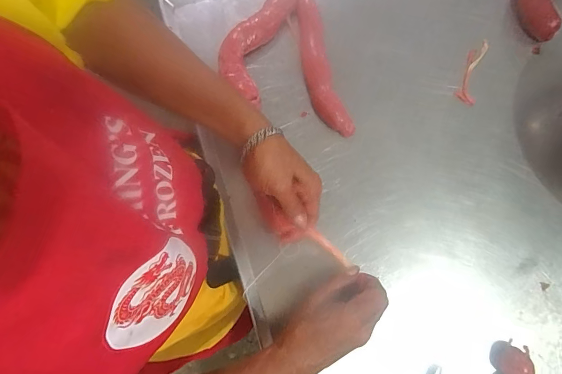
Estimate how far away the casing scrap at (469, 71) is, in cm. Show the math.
Opposite edges: (485, 40), (468, 105)
Physical size ≈ 9.9 cm
Size in the image = √((485 - 468)² + (105 - 40)²) = 67 px
Focal length ≈ 360 px
Distance = focal length · physical size / size in the image = 360 · 9.9 / 67 = 53.2 cm
